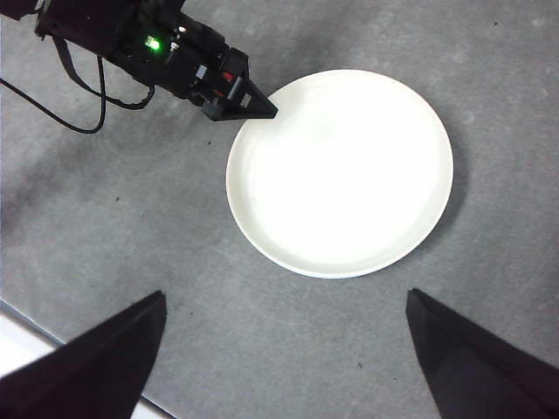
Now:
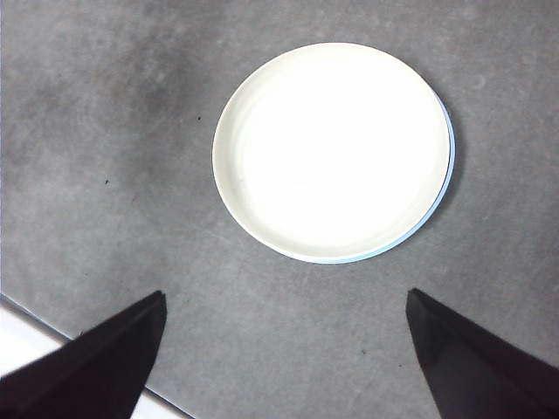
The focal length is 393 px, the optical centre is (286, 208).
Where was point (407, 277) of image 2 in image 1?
[402, 294]
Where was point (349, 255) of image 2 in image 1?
[348, 271]
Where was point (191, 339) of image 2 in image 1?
[193, 350]
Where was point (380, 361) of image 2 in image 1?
[376, 375]
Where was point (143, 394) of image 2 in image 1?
[143, 405]
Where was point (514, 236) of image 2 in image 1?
[502, 258]
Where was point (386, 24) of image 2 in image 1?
[384, 65]
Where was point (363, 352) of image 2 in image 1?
[360, 365]
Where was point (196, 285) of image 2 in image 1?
[199, 299]
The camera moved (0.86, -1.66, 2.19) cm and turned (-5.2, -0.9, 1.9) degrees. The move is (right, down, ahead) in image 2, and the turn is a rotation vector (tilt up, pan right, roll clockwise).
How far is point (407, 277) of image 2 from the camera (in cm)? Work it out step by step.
Same point in image 1: (402, 294)
Lens distortion: small
With the camera's turn undone = (402, 294) rotated by (5.2, 0.9, -1.9) degrees = (409, 254)
Shift in y = 254 - 277 = -23 px
Pixels from centre = 254 - 208 = 46 px
Depth = (focal length * move down - pixels from centre * move ahead) / shift = (393 * (-1.66) - 46 * 2.19) / (-23) = (-652.38 - 100.74) / (-23) = -753.12 / (-23) = 32.7 cm
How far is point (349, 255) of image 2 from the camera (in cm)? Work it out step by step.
Same point in image 1: (348, 271)
Lens distortion: small
With the camera's turn undone = (348, 271) rotated by (5.2, 0.9, -1.9) degrees = (355, 233)
Shift in y = 233 - 255 = -22 px
Pixels from centre = 233 - 208 = 25 px
Depth = (focal length * move down - pixels from centre * move ahead) / shift = (393 * (-1.66) - 25 * 2.19) / (-22) = (-652.38 - 54.75) / (-22) = -707.13 / (-22) = 32.1 cm
